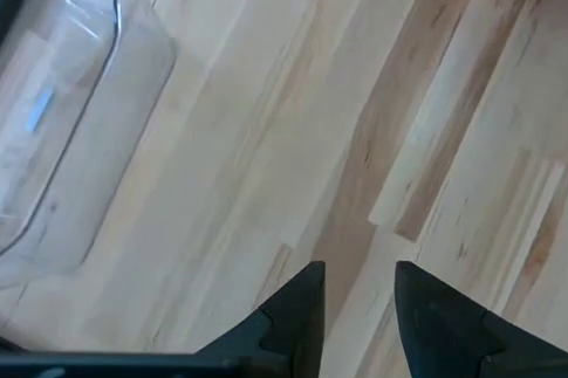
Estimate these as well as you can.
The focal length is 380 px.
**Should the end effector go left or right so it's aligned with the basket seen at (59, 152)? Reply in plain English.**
Left, I think.

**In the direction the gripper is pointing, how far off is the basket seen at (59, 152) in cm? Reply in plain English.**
About 22.8 centimetres.

